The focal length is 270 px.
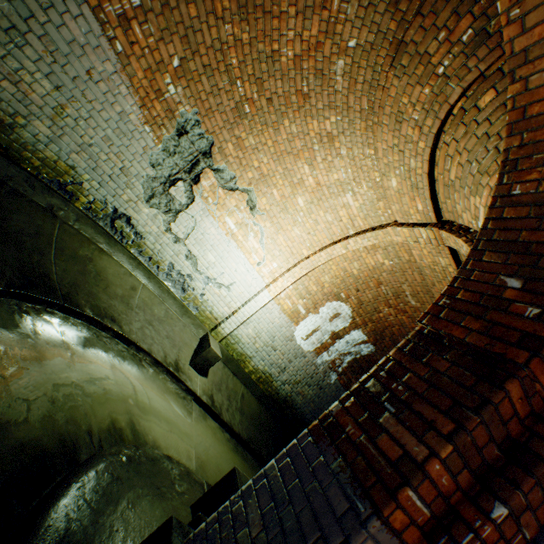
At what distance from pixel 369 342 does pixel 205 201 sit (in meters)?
5.38

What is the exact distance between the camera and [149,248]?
5.07 meters

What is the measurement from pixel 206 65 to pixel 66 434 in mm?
4391

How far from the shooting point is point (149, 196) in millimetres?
4586

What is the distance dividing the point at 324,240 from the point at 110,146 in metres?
4.22

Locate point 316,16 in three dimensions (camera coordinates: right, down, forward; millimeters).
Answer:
(514, -2940, 3131)

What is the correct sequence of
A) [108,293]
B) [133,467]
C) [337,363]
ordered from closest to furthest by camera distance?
[133,467] → [108,293] → [337,363]

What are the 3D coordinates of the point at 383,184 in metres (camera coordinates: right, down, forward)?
(1.85, -1.45, 4.49)

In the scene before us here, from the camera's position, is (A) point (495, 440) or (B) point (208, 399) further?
(B) point (208, 399)

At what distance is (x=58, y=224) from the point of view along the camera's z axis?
376 centimetres

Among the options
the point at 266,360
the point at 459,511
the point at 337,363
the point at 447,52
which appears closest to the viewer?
the point at 459,511

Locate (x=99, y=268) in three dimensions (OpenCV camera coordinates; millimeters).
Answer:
(-2719, -60, 4297)

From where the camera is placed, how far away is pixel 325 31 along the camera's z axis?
3246mm

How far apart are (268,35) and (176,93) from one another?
1.40 meters

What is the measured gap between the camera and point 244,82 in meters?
3.95

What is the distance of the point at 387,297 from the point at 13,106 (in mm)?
6821

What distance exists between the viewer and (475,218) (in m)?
3.37

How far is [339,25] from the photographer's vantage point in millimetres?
3145

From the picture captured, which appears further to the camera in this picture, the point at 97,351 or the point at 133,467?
the point at 97,351

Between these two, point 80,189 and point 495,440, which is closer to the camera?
point 495,440

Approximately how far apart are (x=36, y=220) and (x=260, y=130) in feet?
11.5

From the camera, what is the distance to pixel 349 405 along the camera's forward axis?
1.78 m

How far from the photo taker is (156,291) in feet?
17.6
